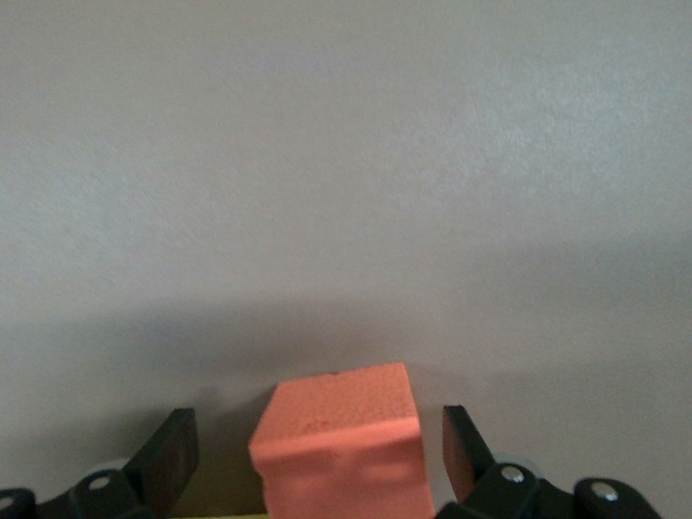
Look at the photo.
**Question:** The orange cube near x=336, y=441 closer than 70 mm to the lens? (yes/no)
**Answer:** no

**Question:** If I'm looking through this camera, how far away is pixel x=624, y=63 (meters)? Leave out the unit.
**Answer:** 0.185

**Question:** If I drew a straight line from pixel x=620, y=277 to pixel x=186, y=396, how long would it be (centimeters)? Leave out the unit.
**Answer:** 20.6

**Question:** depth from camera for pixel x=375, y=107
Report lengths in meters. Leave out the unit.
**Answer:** 0.189

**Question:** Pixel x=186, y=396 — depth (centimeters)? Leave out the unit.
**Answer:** 18.9

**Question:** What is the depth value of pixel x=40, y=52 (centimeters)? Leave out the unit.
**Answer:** 19.3

